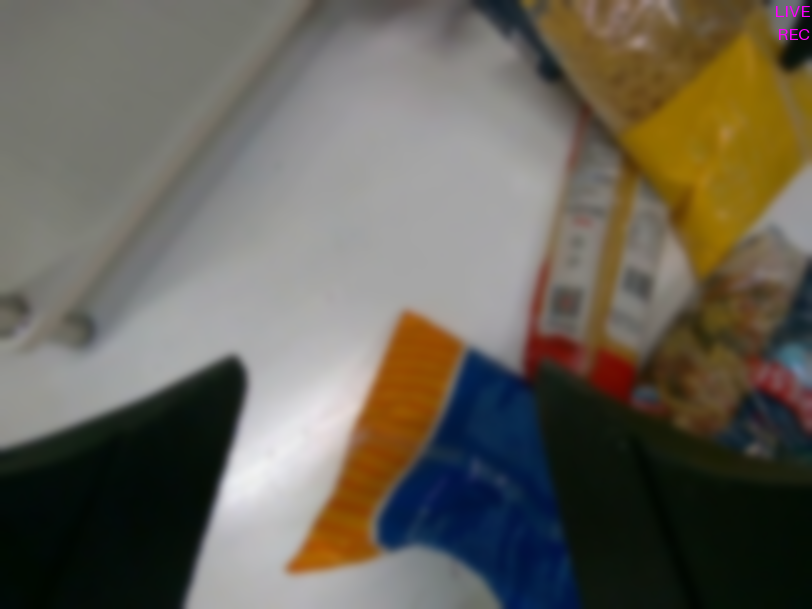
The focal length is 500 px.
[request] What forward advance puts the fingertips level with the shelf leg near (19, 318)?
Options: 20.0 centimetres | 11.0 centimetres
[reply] 11.0 centimetres
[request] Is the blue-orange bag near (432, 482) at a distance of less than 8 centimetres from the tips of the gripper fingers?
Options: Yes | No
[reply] No
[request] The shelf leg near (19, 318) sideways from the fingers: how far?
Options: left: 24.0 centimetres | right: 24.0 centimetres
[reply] left: 24.0 centimetres
